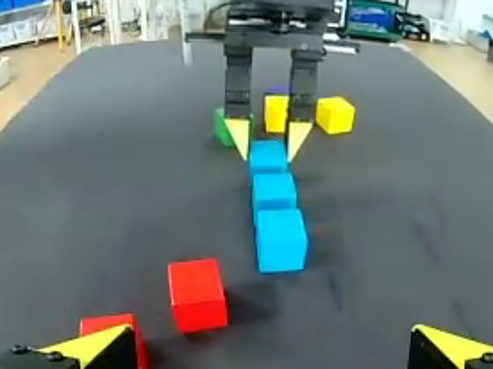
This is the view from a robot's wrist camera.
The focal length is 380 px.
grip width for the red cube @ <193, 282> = 2.8 centimeters
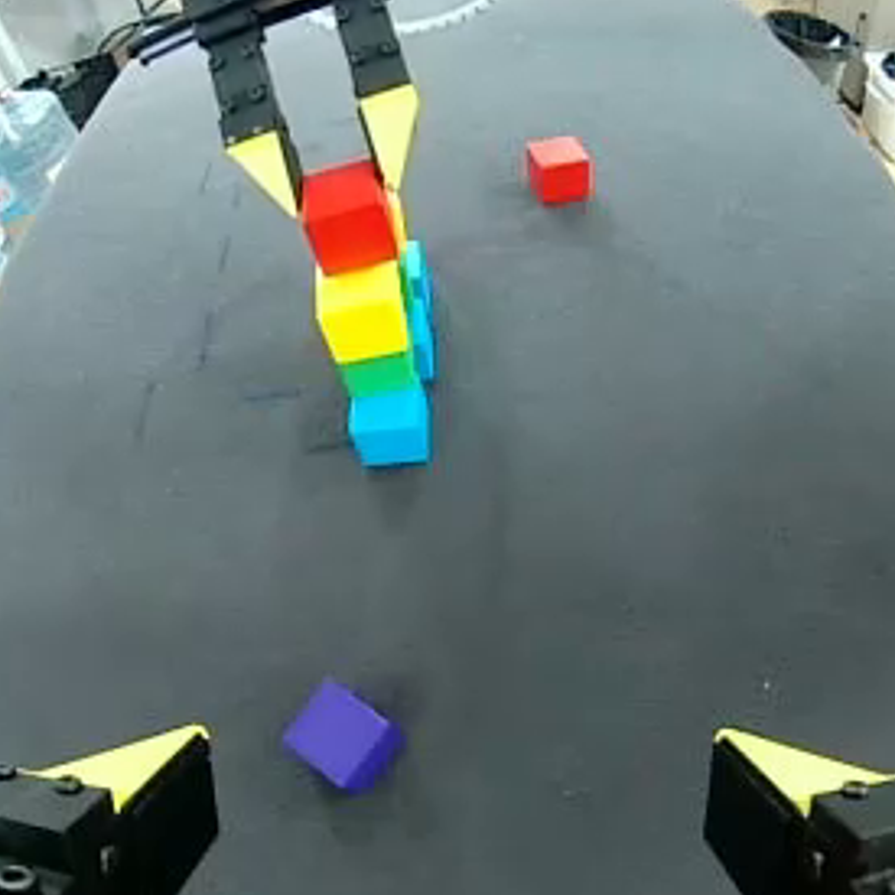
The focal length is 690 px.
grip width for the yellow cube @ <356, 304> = 3.2 centimeters
